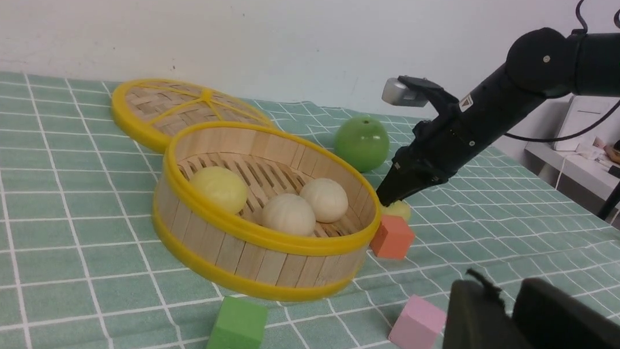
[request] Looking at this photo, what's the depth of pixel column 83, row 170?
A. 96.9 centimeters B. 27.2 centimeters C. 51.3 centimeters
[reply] C
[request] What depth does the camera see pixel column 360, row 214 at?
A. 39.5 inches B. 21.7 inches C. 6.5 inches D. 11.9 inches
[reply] B
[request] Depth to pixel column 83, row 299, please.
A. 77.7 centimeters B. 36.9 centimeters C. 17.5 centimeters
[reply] B
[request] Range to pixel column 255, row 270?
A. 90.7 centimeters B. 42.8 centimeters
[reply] B
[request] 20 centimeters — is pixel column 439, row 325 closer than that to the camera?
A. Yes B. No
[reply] B
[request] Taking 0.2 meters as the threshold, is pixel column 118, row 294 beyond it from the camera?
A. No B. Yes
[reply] B
